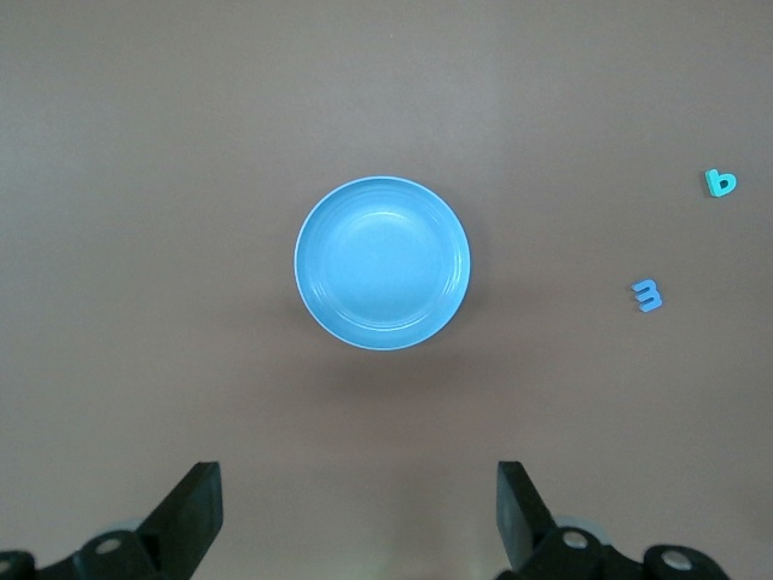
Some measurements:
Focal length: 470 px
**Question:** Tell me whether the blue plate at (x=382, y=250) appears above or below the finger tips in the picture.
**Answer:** above

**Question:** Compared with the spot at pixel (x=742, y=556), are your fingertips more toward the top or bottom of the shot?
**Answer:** top

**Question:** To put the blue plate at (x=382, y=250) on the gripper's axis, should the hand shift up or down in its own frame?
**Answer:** up

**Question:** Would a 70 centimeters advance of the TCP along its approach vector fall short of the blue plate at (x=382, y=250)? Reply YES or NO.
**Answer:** NO

